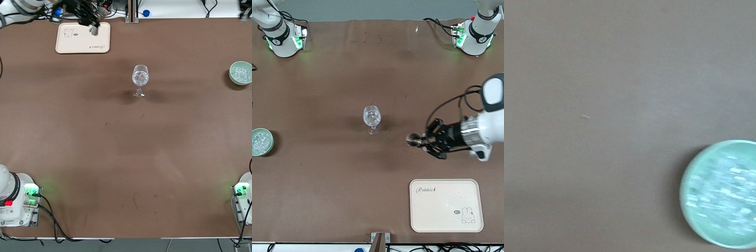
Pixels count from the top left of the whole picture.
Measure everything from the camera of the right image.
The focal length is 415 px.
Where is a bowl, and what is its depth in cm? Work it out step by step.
Position in the image: (738, 193)
Opposite edges: (738, 140), (738, 249)
Span in the image = 249 - 140 = 109 px
Real span ≈ 13.7 cm
Depth = focal length * real span / span in the image = 415 * 13.7 / 109 = 52.2 cm
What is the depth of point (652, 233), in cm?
57.1
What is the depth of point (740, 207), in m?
0.537
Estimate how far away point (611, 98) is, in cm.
56.0
